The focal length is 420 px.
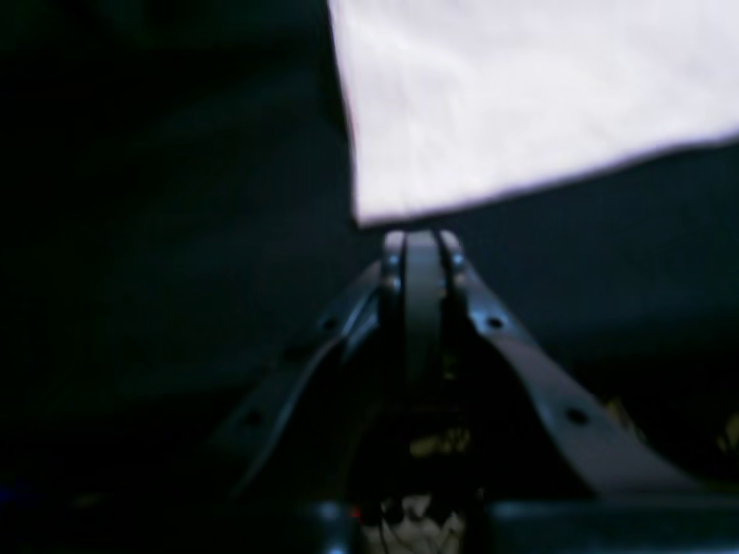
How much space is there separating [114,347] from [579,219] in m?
0.20

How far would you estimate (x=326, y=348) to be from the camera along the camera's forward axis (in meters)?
0.08

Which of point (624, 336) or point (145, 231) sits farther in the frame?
point (145, 231)

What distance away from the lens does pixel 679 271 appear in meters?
0.12

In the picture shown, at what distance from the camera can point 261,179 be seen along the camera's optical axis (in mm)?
196

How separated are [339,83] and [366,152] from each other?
0.142ft

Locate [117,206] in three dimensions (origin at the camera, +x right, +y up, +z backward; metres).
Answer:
(-0.124, 0.035, -0.223)

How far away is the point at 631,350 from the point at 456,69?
0.13 meters

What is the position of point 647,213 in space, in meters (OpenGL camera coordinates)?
(0.095, 0.022, -0.133)

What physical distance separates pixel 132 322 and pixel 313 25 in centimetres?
16.8

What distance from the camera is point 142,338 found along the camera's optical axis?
19.1cm

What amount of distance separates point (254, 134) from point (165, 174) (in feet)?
0.17

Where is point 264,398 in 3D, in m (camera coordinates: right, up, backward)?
(-0.017, -0.020, -0.069)

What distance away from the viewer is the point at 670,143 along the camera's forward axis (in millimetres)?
135

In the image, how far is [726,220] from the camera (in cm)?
12.4

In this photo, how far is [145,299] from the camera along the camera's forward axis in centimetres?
19.8

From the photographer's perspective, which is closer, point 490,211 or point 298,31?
point 490,211

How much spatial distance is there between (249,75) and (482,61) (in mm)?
119

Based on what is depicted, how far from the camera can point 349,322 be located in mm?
87

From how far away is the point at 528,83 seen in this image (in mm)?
161
